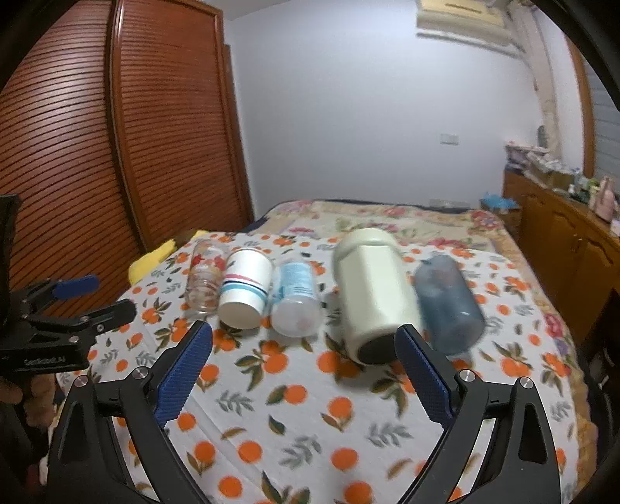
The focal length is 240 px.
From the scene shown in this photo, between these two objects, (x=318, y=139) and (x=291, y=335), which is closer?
(x=291, y=335)

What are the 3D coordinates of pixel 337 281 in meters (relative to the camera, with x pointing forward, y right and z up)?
(0.262, 0.038, -0.027)

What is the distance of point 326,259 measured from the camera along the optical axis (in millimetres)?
394

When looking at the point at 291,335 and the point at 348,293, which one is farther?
the point at 291,335

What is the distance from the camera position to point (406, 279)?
22.0 centimetres

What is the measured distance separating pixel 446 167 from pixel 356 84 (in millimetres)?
1076

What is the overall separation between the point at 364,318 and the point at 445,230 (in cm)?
109.8

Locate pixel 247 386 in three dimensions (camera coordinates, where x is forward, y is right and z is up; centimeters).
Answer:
(20.4, -5.5, -12.6)

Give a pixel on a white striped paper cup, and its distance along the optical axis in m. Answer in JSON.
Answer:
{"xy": [244, 289], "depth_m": 0.257}

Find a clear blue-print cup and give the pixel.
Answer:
(297, 299)

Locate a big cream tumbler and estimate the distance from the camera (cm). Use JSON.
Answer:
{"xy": [374, 295], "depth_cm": 19.9}

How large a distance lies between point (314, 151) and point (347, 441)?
87.60 inches

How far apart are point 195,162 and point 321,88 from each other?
1.452 metres

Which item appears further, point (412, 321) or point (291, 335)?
point (291, 335)

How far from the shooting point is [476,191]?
1738 mm

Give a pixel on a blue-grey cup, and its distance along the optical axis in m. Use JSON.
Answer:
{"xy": [450, 302], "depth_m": 0.197}

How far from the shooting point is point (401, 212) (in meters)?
1.268

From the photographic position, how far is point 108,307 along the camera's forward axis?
0.126 m

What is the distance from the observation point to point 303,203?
4.763ft

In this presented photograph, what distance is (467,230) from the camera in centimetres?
101.5

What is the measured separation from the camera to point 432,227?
42.27 inches
